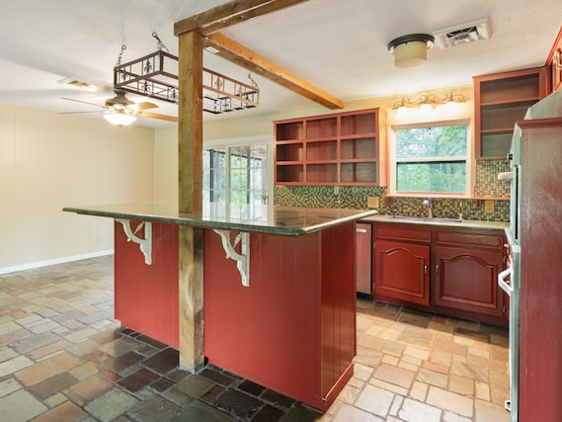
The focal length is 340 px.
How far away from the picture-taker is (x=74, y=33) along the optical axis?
7.92 feet

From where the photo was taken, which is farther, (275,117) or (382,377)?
(275,117)

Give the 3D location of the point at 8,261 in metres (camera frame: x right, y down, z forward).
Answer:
(-3.87, 0.72, 4.63)

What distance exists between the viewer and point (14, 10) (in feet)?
6.85

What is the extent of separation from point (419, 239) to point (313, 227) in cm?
229

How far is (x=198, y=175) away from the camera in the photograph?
2303 millimetres

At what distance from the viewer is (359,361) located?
2440mm

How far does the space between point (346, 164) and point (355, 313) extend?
247cm

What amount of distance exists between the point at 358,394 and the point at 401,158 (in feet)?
9.50

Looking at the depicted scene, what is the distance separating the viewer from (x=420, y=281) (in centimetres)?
336

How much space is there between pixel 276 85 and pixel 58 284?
11.8 ft

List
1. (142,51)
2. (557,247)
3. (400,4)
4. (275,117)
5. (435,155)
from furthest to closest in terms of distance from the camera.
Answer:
(275,117) > (435,155) > (142,51) > (400,4) > (557,247)

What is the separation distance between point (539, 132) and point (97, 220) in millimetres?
6016

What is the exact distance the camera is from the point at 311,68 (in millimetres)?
3221

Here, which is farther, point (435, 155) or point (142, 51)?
point (435, 155)

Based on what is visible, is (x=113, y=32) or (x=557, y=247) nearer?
(x=557, y=247)

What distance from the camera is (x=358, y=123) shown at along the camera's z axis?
14.1 feet

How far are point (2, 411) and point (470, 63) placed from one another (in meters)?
4.26

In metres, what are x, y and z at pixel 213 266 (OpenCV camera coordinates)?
(-0.45, 0.37, 2.24)

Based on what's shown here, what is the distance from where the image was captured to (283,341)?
195cm

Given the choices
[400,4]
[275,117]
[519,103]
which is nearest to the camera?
[400,4]

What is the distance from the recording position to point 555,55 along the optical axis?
279 centimetres

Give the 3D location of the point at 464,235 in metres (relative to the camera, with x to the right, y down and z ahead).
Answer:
(1.68, 0.23, 3.15)
